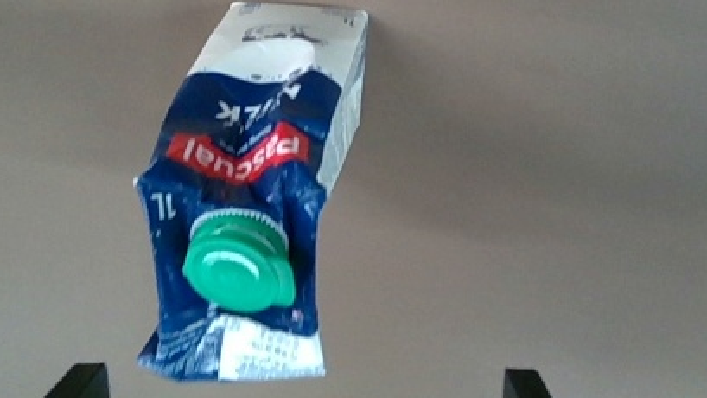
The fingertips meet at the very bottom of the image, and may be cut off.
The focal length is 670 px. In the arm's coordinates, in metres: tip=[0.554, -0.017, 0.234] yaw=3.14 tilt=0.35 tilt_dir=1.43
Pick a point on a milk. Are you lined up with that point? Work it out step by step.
Milk: pixel (258, 225)
Where the gripper would land: (341, 147)
Gap right in the picture: about -0.020 m
Gap up in the picture: about 0.015 m (measured parallel to the ground, though from here the point appears below the landing spot)
Picture right, in the arm's axes = (cos(yaw), sin(yaw)) = (cos(3.14), sin(3.14)) = (-1.000, 0.002)
Picture up, in the arm's axes = (-sin(yaw), cos(yaw)) = (-0.002, -1.000)
Move = gap right * picture right + gap up * picture up = -0.020 * (-1.000, 0.002) + 0.015 * (-0.002, -1.000) = (0.020, -0.015) m
New position = tip + move = (0.554, -0.017) + (0.020, -0.015) = (0.574, -0.032) m
Length of the move = sqrt(0.020^2 + (-0.015)^2) = 0.025 m
Lined up (within 0.02 m)? 0.025 >= 0.02, so no
